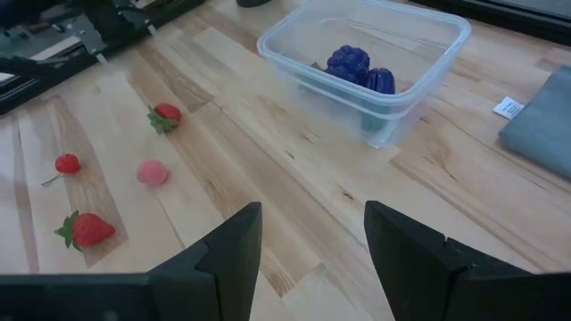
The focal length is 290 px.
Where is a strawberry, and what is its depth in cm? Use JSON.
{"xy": [84, 231], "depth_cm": 28.1}
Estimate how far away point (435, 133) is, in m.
0.29
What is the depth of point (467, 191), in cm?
24.8
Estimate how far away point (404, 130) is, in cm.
29.9
